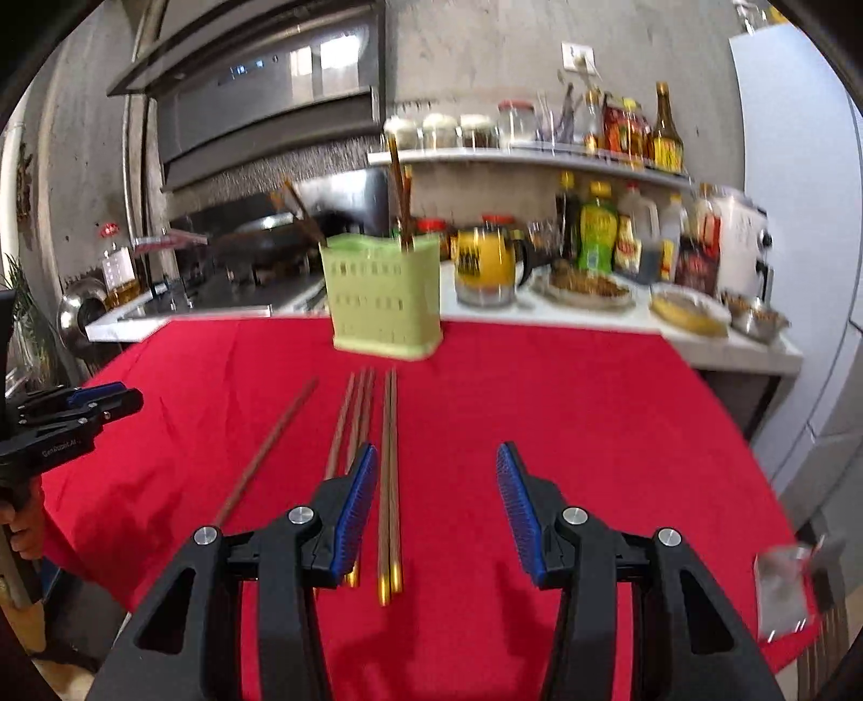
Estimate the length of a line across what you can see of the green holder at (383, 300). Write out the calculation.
Physical size ~ 14.2 cm
Edges: (327, 299), (439, 295)
Size in the image = sqrt((439 - 327)**2 + (299 - 295)**2) = 112 px
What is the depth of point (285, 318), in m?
0.531
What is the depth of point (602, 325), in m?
0.482
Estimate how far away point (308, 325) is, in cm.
49.6
